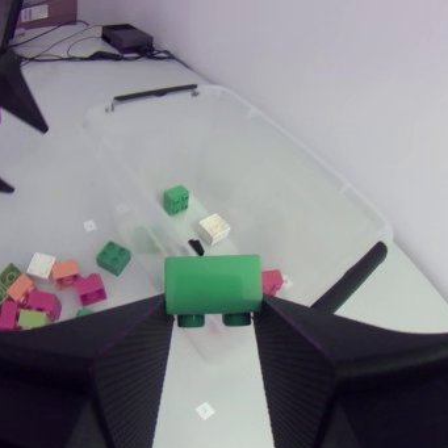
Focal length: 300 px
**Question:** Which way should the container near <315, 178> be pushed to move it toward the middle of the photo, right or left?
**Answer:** left

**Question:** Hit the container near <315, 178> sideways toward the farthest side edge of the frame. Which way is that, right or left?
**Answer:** left

